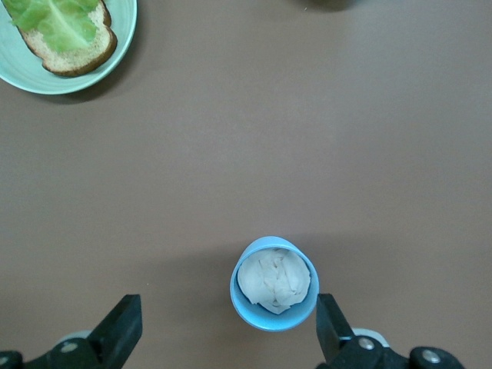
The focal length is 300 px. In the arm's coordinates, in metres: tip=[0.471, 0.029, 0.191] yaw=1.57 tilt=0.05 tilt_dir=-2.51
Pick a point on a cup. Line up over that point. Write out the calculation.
Cup: pixel (255, 314)
Going straight down, the gripper lands at: (245, 231)
Offset right in the picture ≈ 0.012 m
Offset up in the picture ≈ -0.063 m
Picture right, in the arm's axes = (cos(yaw), sin(yaw)) = (cos(1.57), sin(1.57)) = (0.001, 1.000)
Picture up, in the arm's axes = (-sin(yaw), cos(yaw)) = (-1.000, 0.001)
Move = offset right × picture right + offset up × picture up = 0.012 × (0.001, 1.000) + (-0.063) × (-1.000, 0.001) = (0.063, 0.012) m
New position = tip + move = (0.471, 0.029) + (0.063, 0.012) = (0.534, 0.041) m
Length of the move = √(0.063² + 0.012²) = 0.064 m
Lined up before the move (within 0.02 m)? 0.064 ≥ 0.02, so no
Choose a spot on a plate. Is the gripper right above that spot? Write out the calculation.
Plate: pixel (21, 69)
Going straight down, the gripper lands at: (245, 231)
Offset right in the picture ≈ -0.267 m
Offset up in the picture ≈ 0.202 m
Picture right, in the arm's axes = (cos(yaw), sin(yaw)) = (cos(1.57), sin(1.57)) = (0.001, 1.000)
Picture up, in the arm's axes = (-sin(yaw), cos(yaw)) = (-1.000, 0.001)
Move = offset right × picture right + offset up × picture up = -0.267 × (0.001, 1.000) + 0.202 × (-1.000, 0.001) = (-0.202, -0.267) m
New position = tip + move = (0.471, 0.029) + (-0.202, -0.267) = (0.269, -0.238) m
Length of the move = √((-0.202)² + (-0.267)²) = 0.335 m
Lined up (within 0.02 m)? 0.335 ≥ 0.02, so no
